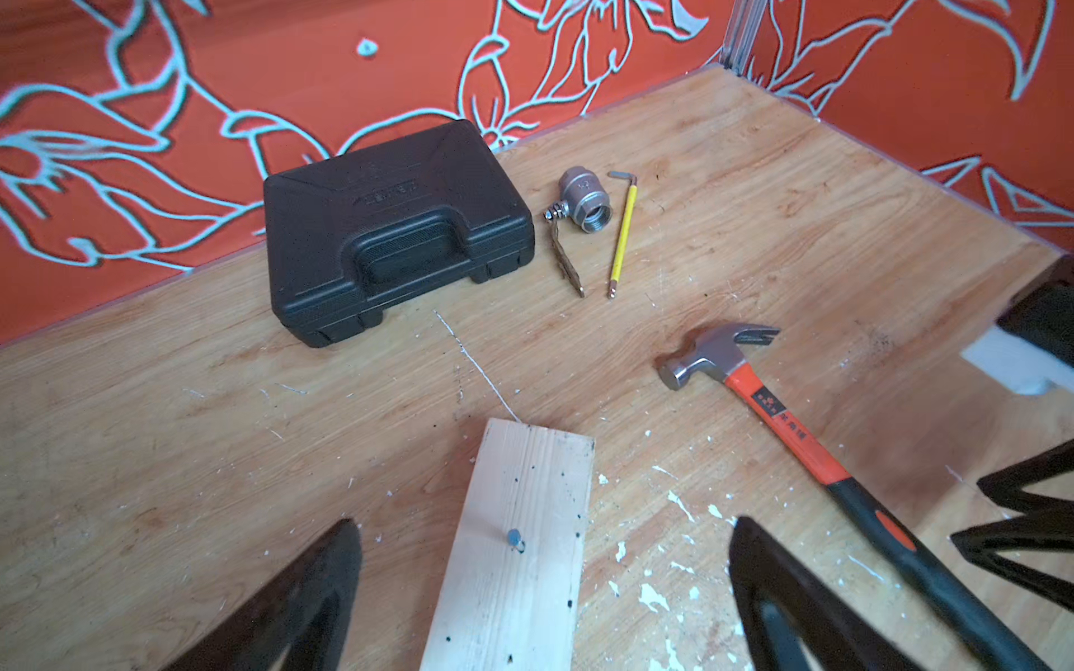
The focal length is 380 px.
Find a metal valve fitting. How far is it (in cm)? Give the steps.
Pixel: (583, 203)
Edges: (560, 191), (611, 213)
Apparent size = sqrt((611 - 560)**2 + (213 - 191)**2) = 56 px
Physical size ~ 6.0 cm
Depth = focal length * physical size / apparent size = 380 * 6.0 / 56 = 40.7 cm
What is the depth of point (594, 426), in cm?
30.4
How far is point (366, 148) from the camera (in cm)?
40.4
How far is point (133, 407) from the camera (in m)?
0.332
